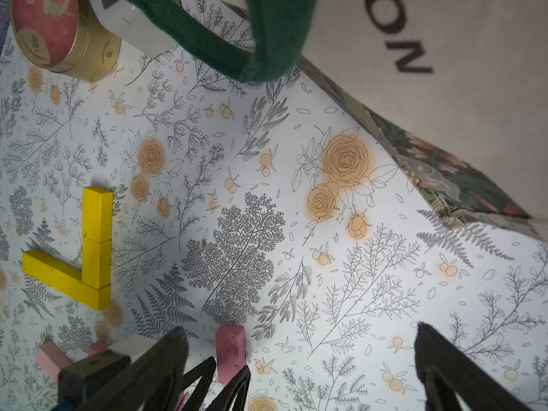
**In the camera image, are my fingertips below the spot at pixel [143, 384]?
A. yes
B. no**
B. no

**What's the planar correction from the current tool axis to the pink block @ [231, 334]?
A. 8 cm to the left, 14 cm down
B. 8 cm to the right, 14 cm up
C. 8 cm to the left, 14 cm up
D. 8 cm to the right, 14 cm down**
A. 8 cm to the left, 14 cm down

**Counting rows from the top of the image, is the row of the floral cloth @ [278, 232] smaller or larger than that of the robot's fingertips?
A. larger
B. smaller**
B. smaller

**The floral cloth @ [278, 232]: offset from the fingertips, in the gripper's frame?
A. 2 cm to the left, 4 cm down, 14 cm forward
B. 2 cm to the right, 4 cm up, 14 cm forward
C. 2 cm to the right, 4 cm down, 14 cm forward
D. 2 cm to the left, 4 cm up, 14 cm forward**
A. 2 cm to the left, 4 cm down, 14 cm forward

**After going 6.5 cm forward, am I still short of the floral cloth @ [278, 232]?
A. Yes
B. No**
A. Yes

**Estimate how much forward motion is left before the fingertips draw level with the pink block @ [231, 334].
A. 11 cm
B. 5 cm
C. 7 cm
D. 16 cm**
A. 11 cm

